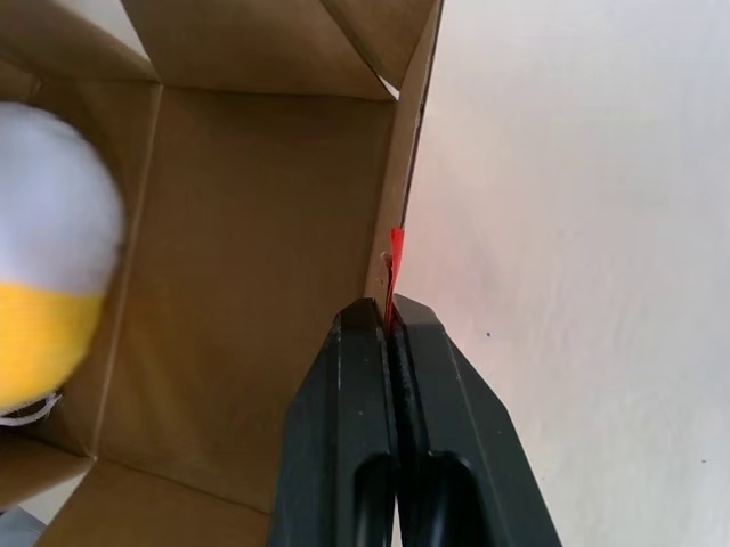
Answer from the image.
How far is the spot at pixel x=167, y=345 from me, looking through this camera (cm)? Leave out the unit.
16.2
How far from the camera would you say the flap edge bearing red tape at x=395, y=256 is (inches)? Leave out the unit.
3.2
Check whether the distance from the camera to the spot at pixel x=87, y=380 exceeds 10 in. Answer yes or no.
No.
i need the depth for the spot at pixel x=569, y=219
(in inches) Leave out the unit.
5.6
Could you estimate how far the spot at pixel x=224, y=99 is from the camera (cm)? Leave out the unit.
16.2
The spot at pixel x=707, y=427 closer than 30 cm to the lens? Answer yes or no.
Yes.
